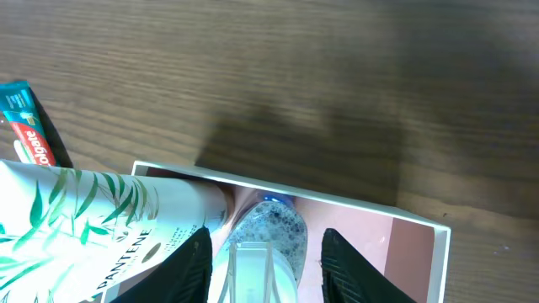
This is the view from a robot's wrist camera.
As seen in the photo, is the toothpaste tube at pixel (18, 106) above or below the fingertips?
In the photo, the toothpaste tube at pixel (18, 106) is above the fingertips.
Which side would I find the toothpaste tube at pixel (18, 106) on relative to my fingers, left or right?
Confirmed: left.
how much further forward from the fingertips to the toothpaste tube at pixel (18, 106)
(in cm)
20.5 centimetres more.
